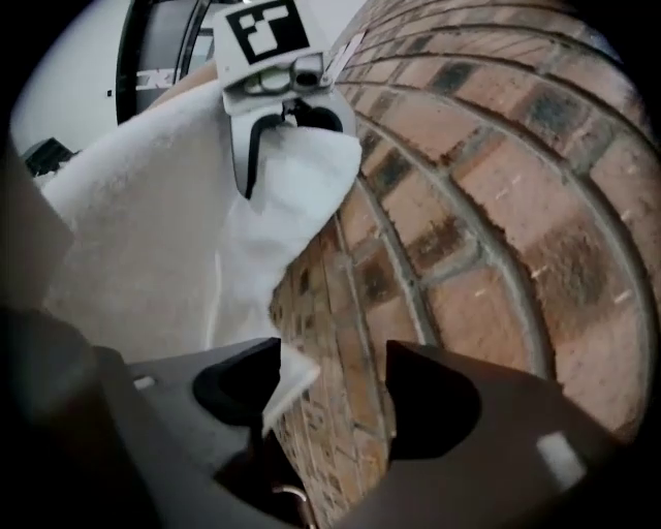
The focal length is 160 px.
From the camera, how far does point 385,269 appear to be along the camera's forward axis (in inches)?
5.05

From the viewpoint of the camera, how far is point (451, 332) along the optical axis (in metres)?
0.074

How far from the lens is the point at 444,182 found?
0.086 metres

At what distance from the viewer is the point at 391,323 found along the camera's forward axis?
0.115 meters

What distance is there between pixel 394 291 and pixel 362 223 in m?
0.082

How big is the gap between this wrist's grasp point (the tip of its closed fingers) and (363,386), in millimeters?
75

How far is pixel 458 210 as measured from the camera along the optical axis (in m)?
0.078

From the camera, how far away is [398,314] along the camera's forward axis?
111 millimetres

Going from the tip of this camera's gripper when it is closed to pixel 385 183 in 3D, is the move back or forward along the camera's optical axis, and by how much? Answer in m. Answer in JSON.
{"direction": "forward", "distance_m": 0.031}

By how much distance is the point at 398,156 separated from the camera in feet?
0.408

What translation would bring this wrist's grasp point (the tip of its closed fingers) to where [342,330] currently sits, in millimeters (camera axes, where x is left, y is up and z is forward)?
(-20, -20, 60)

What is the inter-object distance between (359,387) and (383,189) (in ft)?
0.639

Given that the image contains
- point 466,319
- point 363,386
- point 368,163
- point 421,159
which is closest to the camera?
point 466,319

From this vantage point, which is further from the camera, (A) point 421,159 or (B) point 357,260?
(B) point 357,260

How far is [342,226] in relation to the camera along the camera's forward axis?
0.199 meters

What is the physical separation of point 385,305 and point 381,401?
83 millimetres

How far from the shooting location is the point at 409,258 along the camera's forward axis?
10.9cm

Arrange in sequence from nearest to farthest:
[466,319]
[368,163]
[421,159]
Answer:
[466,319] → [421,159] → [368,163]

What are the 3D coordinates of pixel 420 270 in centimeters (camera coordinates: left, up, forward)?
(-6.2, -0.4, 10.0)

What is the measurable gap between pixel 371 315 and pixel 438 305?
6.2 centimetres

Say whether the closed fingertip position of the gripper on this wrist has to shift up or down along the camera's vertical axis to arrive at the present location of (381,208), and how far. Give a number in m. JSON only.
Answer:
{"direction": "up", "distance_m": 0.107}

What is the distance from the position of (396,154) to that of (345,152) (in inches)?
2.30

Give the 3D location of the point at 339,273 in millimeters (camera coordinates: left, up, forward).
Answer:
(-10, -10, 189)

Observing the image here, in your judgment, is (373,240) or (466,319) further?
(373,240)

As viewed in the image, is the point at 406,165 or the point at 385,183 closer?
the point at 406,165

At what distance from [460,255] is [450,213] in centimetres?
2.8

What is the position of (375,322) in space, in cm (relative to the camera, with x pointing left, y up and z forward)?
(-3.9, -5.1, 12.9)
